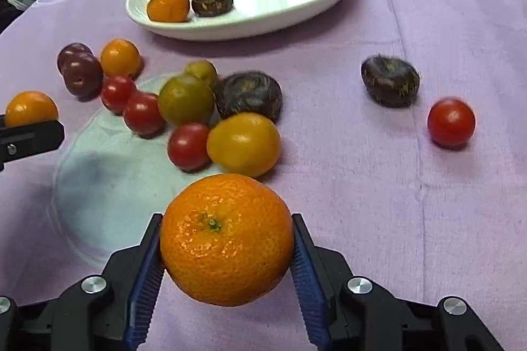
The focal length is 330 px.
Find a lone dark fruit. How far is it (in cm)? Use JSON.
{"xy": [390, 80], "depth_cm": 19.3}
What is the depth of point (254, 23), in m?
0.25
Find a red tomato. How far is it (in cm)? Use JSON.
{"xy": [450, 122], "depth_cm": 15.8}
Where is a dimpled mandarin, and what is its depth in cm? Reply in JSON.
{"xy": [226, 239], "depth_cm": 9.1}
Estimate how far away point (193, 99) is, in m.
0.21
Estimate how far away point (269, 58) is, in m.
0.26
